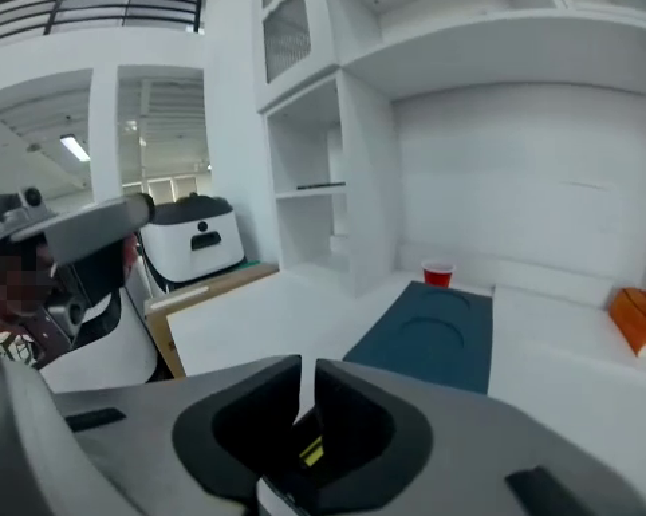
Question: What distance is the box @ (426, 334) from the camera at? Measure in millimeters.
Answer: 237 mm.

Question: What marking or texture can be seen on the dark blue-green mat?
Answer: Curved, rounded outlines

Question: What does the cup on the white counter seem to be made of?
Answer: Probably plastic

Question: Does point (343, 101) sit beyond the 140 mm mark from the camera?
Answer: Yep.

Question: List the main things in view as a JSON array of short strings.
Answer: ["gripper", "cup", "mat", "white shelves", "white counter", "orange object", "white and black machine", "ceiling light", "railing", "person"]

